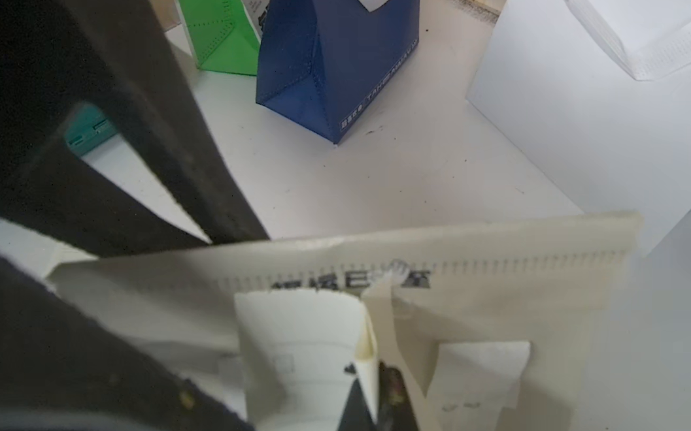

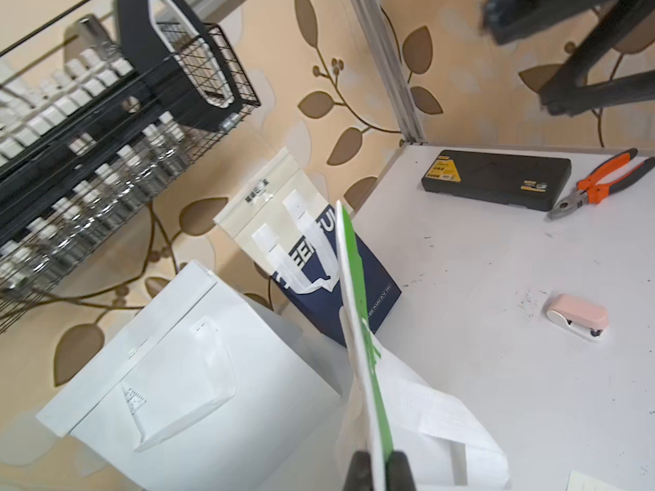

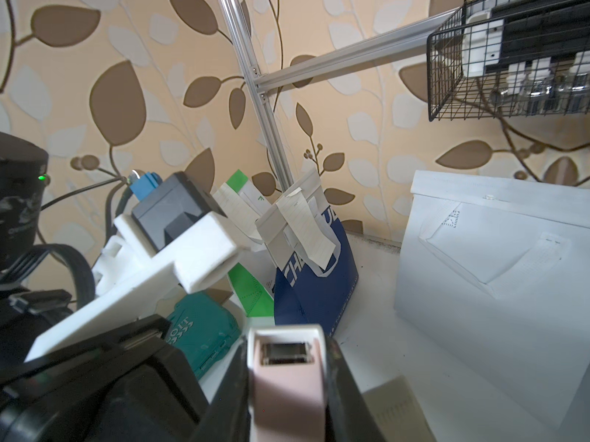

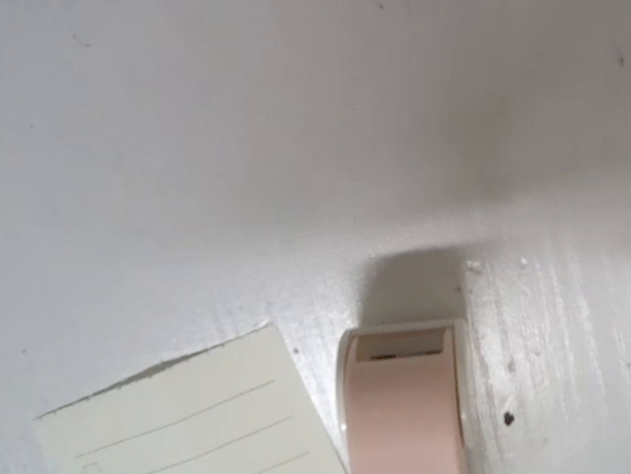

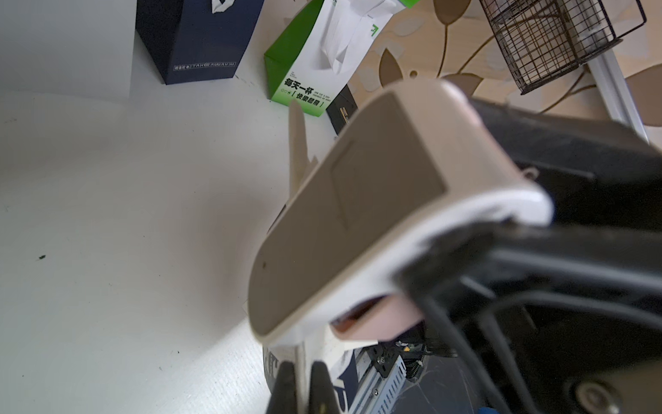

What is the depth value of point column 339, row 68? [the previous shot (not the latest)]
Estimated at 5.5 in.
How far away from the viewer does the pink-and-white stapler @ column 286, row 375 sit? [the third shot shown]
That's 2.8 in.
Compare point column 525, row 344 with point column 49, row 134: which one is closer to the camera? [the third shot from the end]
That would be point column 525, row 344.
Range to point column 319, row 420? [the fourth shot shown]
It's about 6.5 in away.
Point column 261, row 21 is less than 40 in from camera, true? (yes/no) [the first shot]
Yes
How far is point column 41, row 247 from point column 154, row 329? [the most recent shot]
5.2 in
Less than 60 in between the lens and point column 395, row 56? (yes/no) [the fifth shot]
Yes
